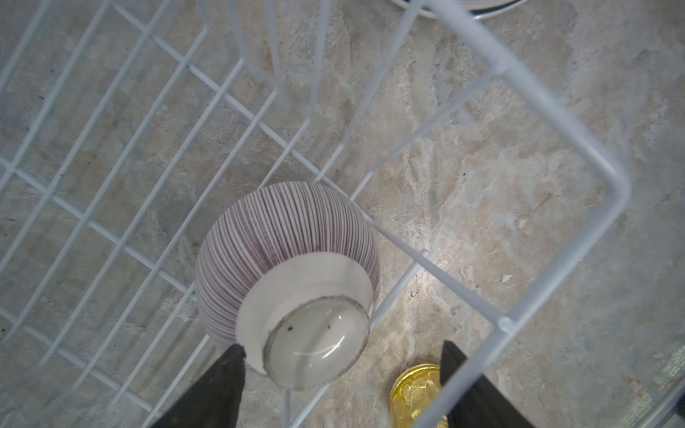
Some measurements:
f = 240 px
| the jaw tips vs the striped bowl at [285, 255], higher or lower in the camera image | lower |
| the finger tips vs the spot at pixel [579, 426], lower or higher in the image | higher |
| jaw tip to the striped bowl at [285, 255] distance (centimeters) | 4 |
